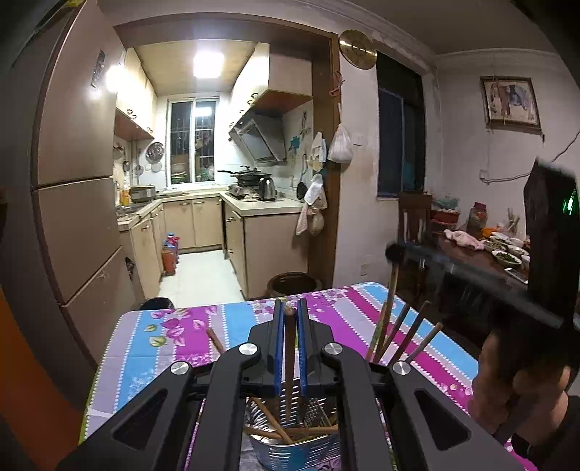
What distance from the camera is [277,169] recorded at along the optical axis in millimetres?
2309

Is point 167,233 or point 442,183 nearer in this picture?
point 442,183

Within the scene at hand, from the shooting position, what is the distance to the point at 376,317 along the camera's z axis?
0.52 m

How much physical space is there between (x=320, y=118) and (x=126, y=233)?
1.55m

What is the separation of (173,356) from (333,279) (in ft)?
4.49

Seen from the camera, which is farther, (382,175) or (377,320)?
(382,175)

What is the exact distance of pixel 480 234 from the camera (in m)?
1.34

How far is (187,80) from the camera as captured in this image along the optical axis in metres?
2.02

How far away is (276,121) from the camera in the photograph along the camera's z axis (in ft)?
6.47

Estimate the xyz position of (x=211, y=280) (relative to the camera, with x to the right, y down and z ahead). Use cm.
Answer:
(-78.8, 34.2, 216.3)

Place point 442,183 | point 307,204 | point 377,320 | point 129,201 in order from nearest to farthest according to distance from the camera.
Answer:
point 377,320 < point 307,204 < point 442,183 < point 129,201

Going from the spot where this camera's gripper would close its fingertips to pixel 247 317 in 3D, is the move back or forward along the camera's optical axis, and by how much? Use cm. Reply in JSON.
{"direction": "forward", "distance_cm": 38.3}

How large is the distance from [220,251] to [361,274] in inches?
75.40

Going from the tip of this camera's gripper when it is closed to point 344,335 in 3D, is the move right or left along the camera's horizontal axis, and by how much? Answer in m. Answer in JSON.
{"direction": "right", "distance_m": 0.123}

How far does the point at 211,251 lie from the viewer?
2899mm

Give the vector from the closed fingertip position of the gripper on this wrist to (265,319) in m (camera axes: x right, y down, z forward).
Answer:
(-0.055, 0.137, 0.381)

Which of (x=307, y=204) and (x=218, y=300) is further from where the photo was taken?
(x=218, y=300)

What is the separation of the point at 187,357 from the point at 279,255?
1361 mm

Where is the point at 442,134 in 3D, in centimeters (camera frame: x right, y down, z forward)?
(158.4, -116.3, 169.3)

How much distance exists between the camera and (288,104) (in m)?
1.61

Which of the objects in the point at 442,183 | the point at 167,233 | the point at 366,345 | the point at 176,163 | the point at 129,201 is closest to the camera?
the point at 366,345

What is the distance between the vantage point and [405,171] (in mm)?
1775

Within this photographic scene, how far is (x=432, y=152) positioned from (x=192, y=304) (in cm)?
272.6

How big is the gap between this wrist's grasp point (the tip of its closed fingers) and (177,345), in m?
0.40

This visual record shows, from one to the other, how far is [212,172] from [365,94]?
2.55 meters

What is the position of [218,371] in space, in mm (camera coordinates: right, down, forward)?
(-24, 42, 64)

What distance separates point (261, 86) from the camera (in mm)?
1371
